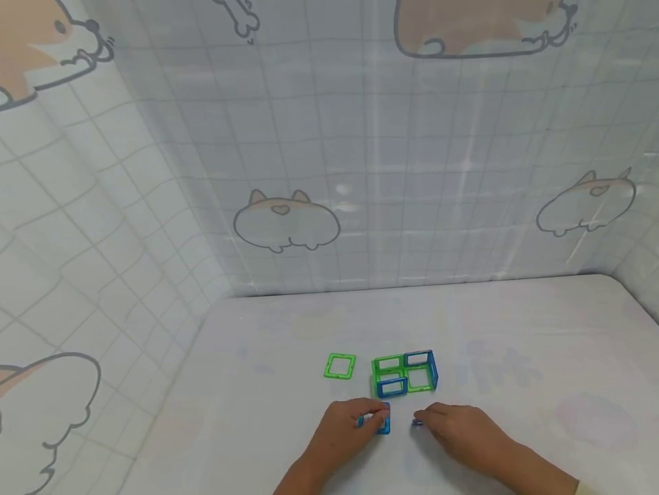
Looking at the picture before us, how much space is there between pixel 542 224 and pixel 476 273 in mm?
195

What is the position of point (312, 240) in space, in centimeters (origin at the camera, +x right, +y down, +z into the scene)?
(-3.3, -1.5, 68.5)

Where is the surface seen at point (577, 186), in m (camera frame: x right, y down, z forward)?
(0.469, -0.129, 0.539)

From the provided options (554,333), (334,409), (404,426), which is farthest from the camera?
(554,333)

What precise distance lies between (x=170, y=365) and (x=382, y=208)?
21.09 inches

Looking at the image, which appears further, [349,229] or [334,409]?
[349,229]

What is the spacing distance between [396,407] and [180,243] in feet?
1.775

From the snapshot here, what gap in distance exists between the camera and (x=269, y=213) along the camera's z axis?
63.6 centimetres

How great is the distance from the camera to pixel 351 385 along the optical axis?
60.4 cm

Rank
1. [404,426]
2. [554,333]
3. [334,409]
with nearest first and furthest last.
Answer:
[334,409] → [404,426] → [554,333]

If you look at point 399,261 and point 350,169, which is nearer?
point 350,169

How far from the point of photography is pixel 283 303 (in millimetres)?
819

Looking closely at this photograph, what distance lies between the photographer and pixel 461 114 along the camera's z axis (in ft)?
1.526

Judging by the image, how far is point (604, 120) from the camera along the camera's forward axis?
1.485 ft

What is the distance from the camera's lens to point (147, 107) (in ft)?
1.736

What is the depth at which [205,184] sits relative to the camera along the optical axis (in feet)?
2.026

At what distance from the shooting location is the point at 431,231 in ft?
2.095

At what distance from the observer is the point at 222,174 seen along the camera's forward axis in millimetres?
591

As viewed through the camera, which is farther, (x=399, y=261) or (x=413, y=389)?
(x=399, y=261)

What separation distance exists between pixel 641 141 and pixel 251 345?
861 millimetres

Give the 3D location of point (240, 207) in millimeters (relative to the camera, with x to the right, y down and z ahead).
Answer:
(-163, -83, 634)

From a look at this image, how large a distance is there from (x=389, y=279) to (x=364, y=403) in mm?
344

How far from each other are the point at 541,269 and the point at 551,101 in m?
0.442
